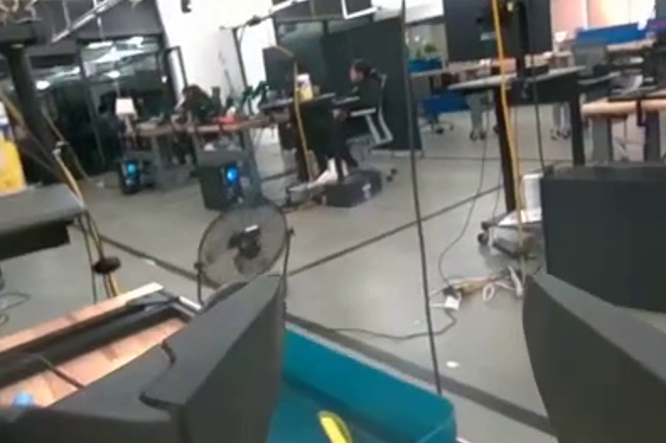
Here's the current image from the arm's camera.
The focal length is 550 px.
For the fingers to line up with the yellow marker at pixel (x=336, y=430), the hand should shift 3 centimetres left.
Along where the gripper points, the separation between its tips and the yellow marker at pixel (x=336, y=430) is 27 centimetres.
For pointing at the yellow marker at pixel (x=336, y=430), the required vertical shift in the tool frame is down.
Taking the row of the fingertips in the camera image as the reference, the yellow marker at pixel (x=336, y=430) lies below it.
